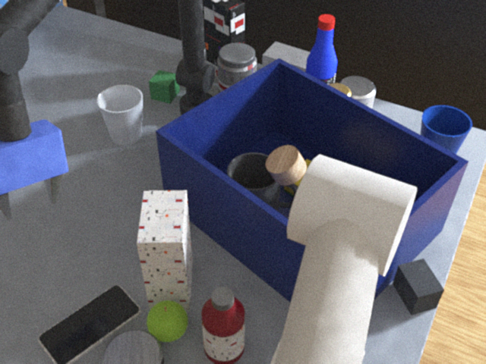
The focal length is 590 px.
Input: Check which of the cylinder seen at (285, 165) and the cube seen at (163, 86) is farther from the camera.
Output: cube
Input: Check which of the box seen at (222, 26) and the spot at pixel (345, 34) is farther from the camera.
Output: spot at pixel (345, 34)
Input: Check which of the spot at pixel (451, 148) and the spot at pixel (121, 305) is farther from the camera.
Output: spot at pixel (451, 148)
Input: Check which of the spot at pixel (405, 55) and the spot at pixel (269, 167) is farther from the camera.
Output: spot at pixel (405, 55)
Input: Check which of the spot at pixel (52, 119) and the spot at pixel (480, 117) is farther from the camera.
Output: spot at pixel (480, 117)
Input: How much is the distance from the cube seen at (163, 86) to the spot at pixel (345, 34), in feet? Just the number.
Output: 1.6
